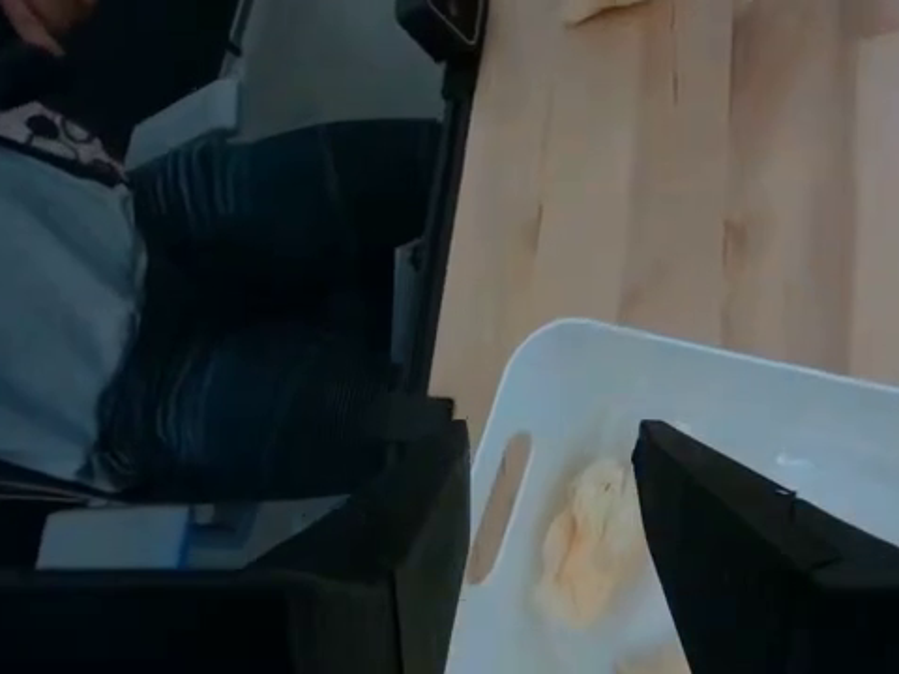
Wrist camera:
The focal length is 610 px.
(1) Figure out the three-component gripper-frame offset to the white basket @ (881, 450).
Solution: right 123 mm / down 55 mm / forward 91 mm
